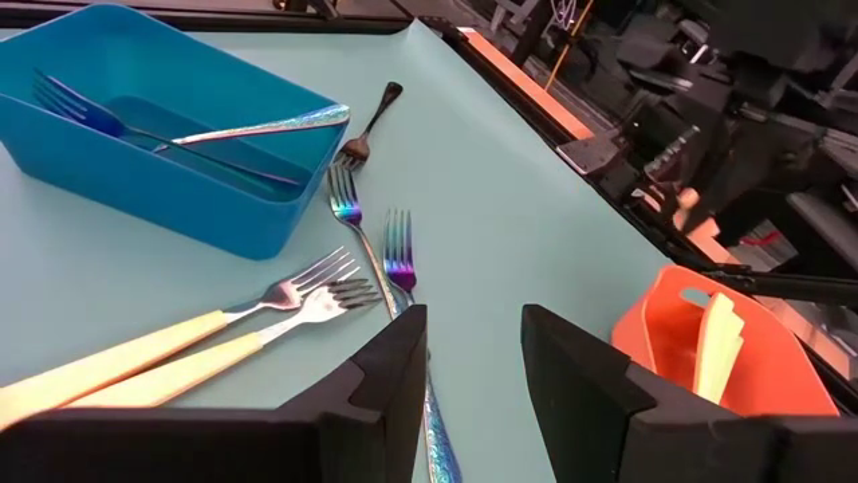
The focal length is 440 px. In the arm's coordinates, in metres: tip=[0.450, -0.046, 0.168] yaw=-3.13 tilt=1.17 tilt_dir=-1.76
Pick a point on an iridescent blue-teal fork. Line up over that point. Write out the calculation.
Iridescent blue-teal fork: pixel (393, 262)
Where the gripper would land: below the image
Gap right in the image: about 0.032 m
Gap up in the image: about 0.165 m
Image right, in the arm's axes = (cos(yaw), sin(yaw)) = (cos(-3.13), sin(-3.13)) = (-1.000, -0.012)
Image up, in the arm's axes = (-sin(yaw), cos(yaw)) = (0.012, -1.000)
Move = gap right * image right + gap up * image up = 0.032 * (-1.000, -0.012) + 0.165 * (0.012, -1.000) = (-0.030, -0.165) m
Goal = tip + move = (0.450, -0.046) + (-0.030, -0.165) = (0.420, -0.211) m
Length of the move = sqrt((-0.030)^2 + (-0.165)^2) = 0.168 m
Lined up before the move (within 0.02 m)? 0.168 >= 0.02, so no
